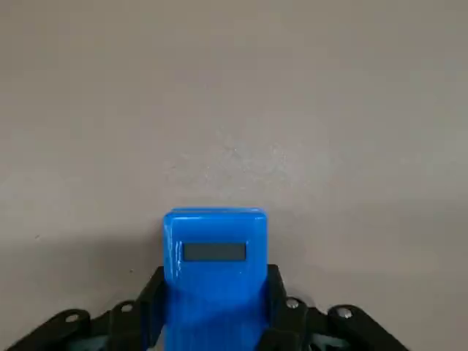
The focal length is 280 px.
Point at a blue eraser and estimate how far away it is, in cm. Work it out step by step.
Position in the image: (213, 257)
Edges: (165, 279), (266, 279)
Span in the image = 266 - 165 = 101 px
Actual span ≈ 4.7 cm
Distance from the camera = focal length × actual span / span in the image = 280 × 4.7 / 101 = 13.0 cm
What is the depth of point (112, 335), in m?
0.088
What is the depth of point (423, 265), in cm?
18.0
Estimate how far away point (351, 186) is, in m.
0.183
